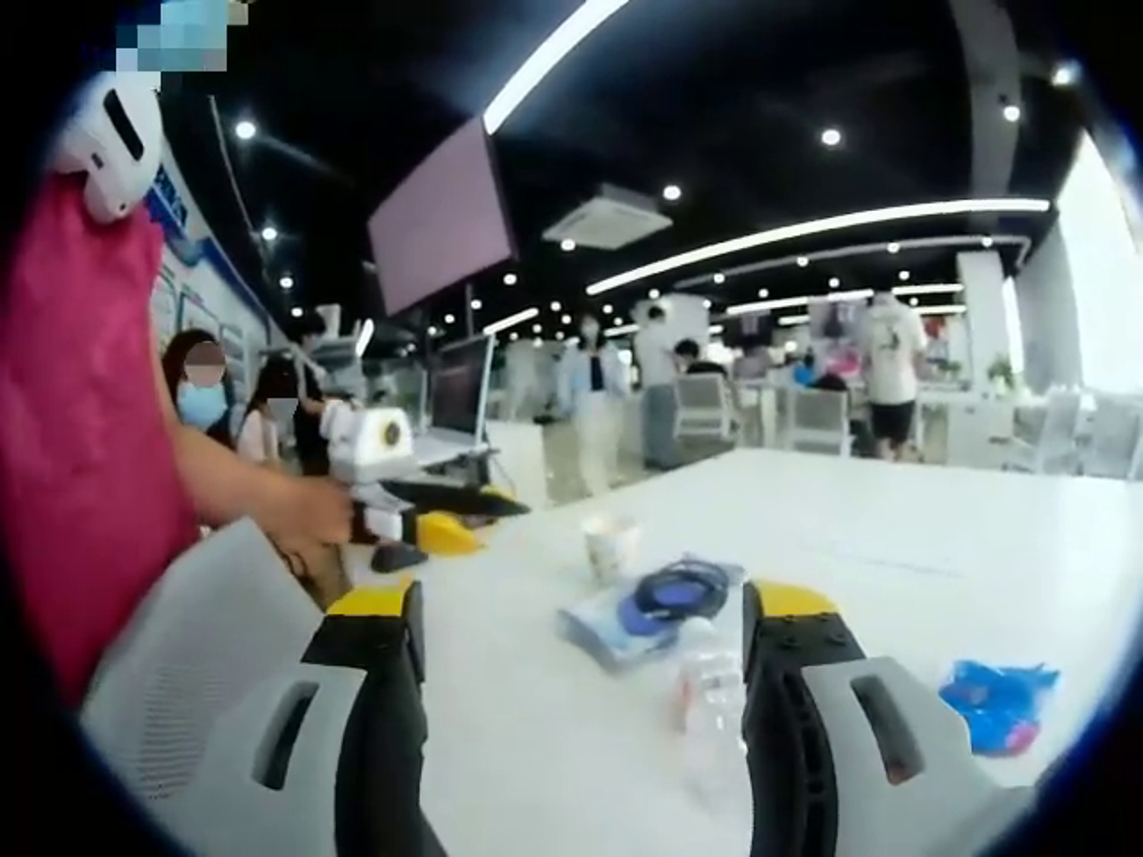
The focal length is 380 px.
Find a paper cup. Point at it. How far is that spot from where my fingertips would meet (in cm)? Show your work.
Where the fingertips would meet: pixel (612, 575), depth ≈ 12.8 cm
Paper cup: pixel (613, 536), depth ≈ 43.8 cm
Forward = object depth − fingertip depth = 43.8 − 12.8 = 31.0 cm
Right of the fingertips ≈ 2.8 cm
Down from the fingertips ≈ 8.4 cm
Straight-line distance = √(forward² + right² + down²) = √(31.0² + 2.8² + 8.4²) = 32.2 cm
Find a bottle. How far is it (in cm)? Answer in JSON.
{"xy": [711, 691], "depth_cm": 19.8}
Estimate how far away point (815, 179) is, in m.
2.52
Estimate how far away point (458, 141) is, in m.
0.62
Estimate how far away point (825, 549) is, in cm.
45.3
